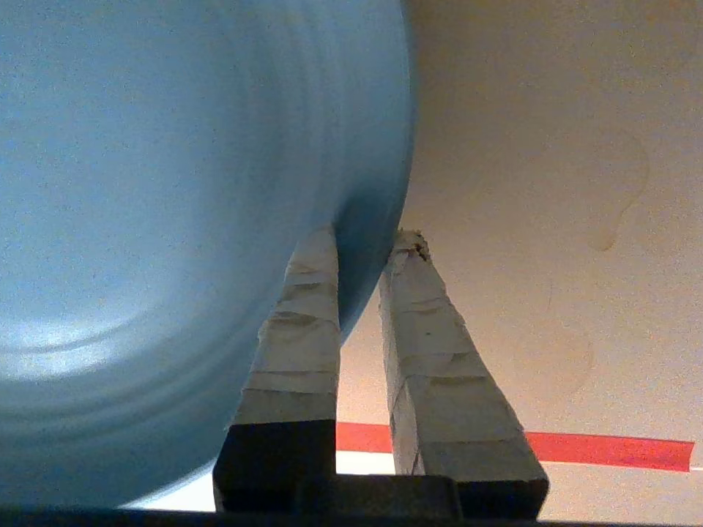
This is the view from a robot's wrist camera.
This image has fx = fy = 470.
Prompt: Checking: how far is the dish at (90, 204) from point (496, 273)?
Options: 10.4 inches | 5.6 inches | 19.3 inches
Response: 5.6 inches

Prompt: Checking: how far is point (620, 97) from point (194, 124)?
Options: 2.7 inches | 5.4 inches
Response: 5.4 inches

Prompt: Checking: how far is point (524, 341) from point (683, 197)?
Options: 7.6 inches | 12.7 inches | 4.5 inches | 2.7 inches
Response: 2.7 inches

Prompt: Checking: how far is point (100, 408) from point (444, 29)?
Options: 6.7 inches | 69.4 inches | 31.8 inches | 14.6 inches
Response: 6.7 inches

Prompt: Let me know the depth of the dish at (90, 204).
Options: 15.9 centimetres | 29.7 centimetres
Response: 15.9 centimetres

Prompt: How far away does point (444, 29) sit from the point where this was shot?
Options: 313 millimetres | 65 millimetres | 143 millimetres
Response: 143 millimetres

